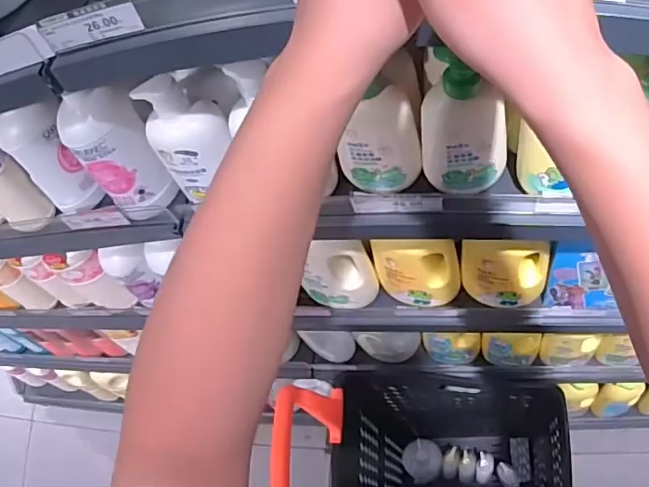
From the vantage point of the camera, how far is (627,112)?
21.6 centimetres

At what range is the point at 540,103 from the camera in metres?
0.224

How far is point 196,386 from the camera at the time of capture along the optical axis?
0.292 meters

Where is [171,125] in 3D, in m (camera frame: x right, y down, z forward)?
(-0.165, -0.127, 0.587)

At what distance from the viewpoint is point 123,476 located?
1.002ft

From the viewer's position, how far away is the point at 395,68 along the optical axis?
1.757 ft

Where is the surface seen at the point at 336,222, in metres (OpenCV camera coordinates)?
(0.013, -0.025, 0.668)

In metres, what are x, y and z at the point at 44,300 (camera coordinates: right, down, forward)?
(-0.588, 0.097, 1.085)

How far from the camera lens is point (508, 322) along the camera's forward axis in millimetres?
899

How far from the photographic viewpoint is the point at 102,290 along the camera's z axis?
105.9 cm

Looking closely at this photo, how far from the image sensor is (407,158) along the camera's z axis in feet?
1.995

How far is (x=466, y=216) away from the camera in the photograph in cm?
63.1
